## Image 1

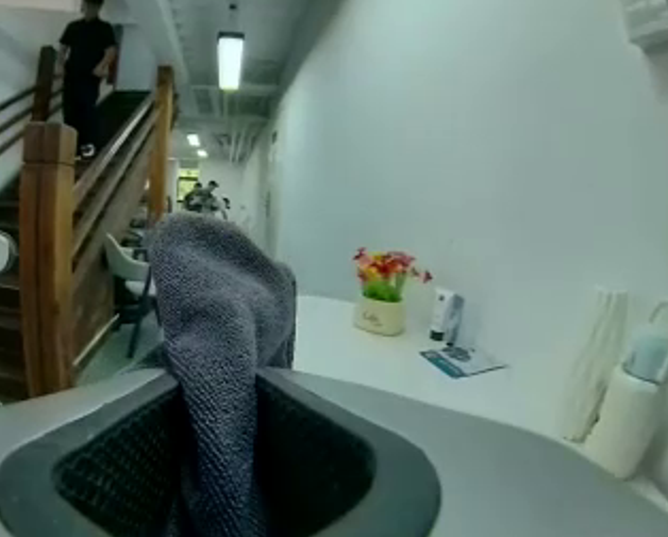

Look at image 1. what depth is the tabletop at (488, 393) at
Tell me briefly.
The tabletop at (488, 393) sits about 57.2 centimeters away.
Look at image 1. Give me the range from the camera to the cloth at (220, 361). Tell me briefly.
The cloth at (220, 361) sits about 9.1 centimeters away.
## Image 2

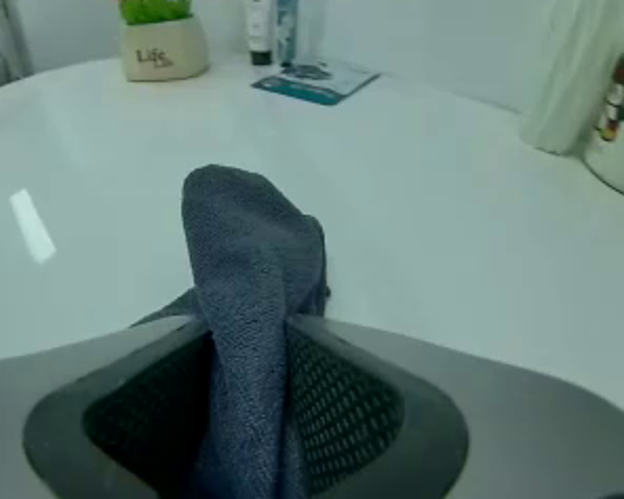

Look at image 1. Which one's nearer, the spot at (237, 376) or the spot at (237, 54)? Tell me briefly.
The spot at (237, 376) is nearer the lens.
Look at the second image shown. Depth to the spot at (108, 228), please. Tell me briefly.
Around 16.9 centimeters.
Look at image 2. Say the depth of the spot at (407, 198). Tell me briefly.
21.0 centimeters or so.
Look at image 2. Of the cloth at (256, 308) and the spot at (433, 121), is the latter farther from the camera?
yes
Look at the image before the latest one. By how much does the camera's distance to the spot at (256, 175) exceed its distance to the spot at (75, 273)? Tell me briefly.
I'd say 269.0 centimeters.
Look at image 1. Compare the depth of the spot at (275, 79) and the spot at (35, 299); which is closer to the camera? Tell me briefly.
The spot at (35, 299) is closest.
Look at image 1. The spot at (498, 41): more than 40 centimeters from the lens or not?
yes
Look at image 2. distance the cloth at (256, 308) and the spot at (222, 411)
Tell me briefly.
They're about 3.6 centimeters apart.
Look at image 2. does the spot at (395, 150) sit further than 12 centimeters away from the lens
yes
